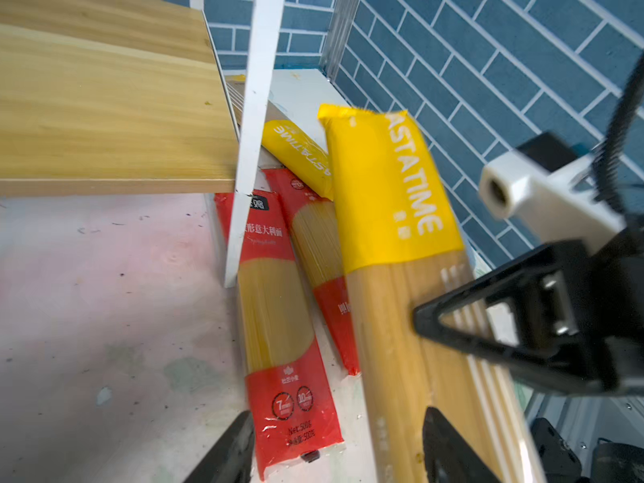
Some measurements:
Question: Determine if the end effector, advanced 30 cm along its pointing direction, would still be short of the red-ended bag located at (x=275, y=318). True or false?
Answer: False

Question: Compared with the jaws, is the red-ended bag located at (x=275, y=318) on the left or the right?
Answer: Left

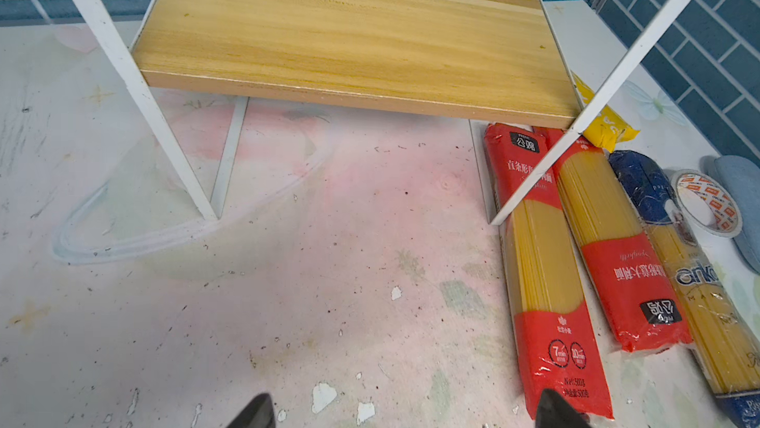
Question: Determine if the end effector, advanced 36 cm along its pointing direction, would still be short of the blue-ended bag located at (x=700, y=290). True or false?
Answer: False

Question: Compared with the jaws, is the blue-ended bag located at (x=700, y=290) on the left or the right?
Answer: Right

